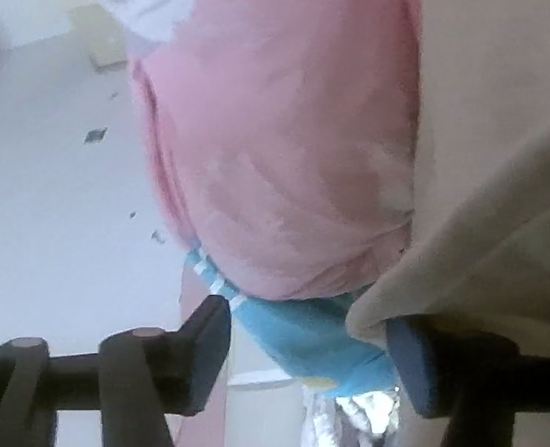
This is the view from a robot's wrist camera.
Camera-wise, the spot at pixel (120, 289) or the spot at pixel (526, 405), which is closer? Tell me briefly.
The spot at pixel (526, 405), I think.
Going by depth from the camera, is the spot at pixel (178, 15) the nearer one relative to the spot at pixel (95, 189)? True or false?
true
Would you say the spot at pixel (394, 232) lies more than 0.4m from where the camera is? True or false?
true
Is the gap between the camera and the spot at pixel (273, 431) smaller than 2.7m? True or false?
true
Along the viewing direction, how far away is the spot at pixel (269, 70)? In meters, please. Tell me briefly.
Maybe 0.332m.
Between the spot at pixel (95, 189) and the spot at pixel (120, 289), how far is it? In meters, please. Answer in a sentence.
My estimate is 0.465m.
